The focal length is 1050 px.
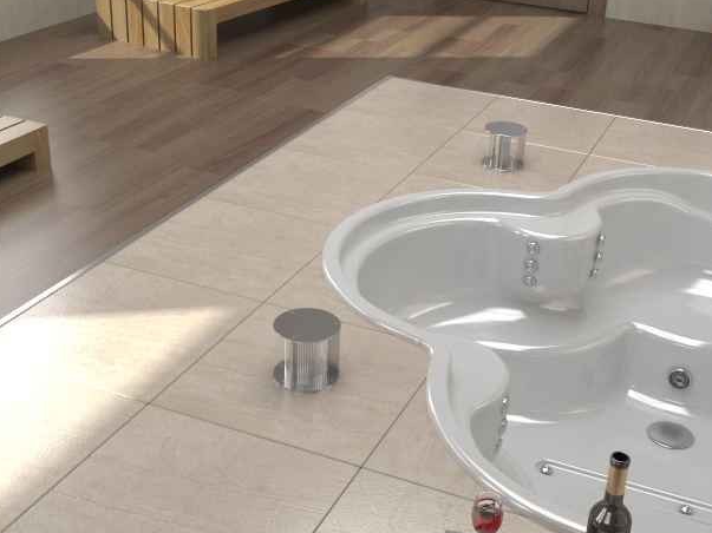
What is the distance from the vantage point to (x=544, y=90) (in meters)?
4.43

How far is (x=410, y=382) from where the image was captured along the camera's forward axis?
2390mm

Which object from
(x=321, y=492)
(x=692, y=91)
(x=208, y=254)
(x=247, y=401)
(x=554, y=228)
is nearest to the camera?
(x=321, y=492)

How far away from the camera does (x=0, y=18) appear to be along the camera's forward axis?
472 centimetres

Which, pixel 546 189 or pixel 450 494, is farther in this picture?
pixel 546 189

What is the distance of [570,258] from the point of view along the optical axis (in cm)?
326

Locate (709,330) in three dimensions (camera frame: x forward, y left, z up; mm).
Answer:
(3420, -1171, -215)

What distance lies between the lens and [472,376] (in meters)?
2.51

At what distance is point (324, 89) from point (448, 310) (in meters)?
1.33

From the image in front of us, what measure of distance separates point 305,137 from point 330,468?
1.90 m

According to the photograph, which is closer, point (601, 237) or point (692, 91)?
point (601, 237)

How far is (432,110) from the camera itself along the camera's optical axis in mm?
4126

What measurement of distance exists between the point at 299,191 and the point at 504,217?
663 mm

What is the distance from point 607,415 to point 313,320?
4.69ft

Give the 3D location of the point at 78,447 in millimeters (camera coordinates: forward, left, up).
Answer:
(2156, 552, -360)

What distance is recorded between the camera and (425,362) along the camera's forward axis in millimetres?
2466

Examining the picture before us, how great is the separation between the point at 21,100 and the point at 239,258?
1.59 metres

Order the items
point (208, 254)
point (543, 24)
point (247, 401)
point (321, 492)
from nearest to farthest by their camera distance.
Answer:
point (321, 492) → point (247, 401) → point (208, 254) → point (543, 24)

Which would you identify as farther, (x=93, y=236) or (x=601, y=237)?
(x=601, y=237)

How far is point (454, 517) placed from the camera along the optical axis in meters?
1.99

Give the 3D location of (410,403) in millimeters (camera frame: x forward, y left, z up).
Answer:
(2315, -120, -301)

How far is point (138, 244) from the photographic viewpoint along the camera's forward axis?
2.98 metres

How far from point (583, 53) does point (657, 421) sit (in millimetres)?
2230
